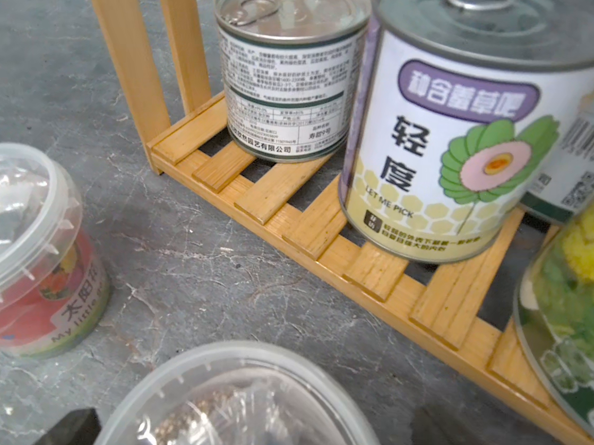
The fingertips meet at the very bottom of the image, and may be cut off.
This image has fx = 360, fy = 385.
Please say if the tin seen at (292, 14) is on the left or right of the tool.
right
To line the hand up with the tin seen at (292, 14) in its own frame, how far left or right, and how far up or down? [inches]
0.6 inches right, 3.9 inches up
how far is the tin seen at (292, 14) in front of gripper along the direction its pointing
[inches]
5.3 inches
